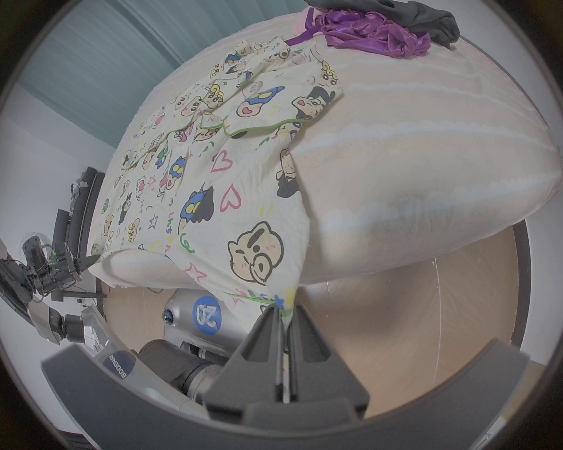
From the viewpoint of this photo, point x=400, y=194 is 0.10 meters away.
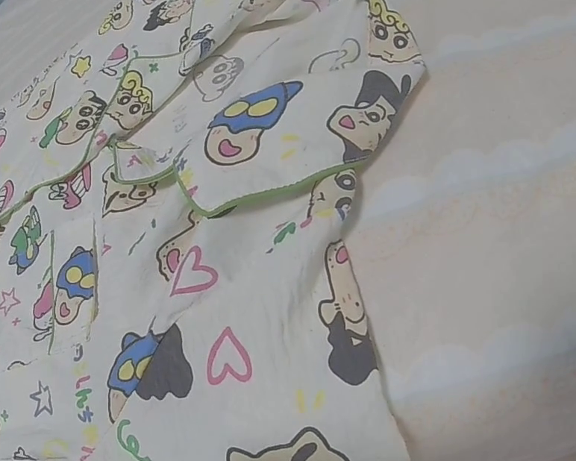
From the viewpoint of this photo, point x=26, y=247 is 0.25 meters away.
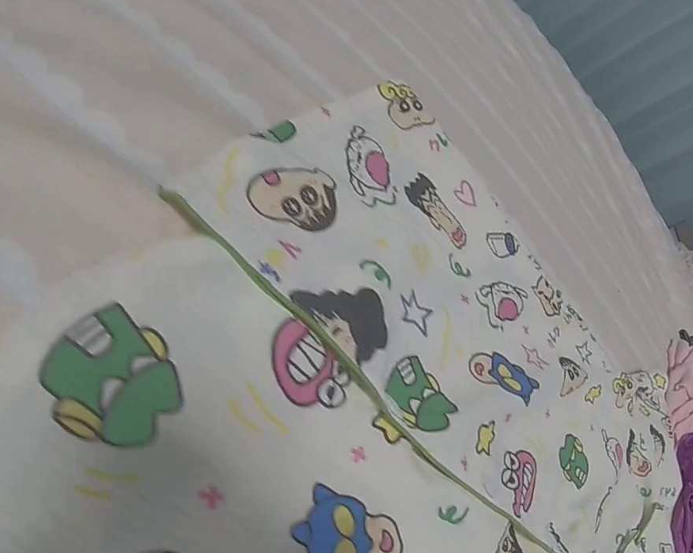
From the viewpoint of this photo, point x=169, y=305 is 0.15 meters away.
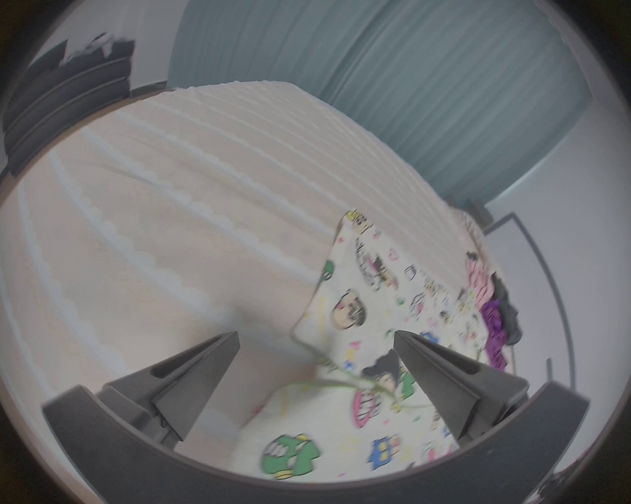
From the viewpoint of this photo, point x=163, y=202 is 0.14 meters away.
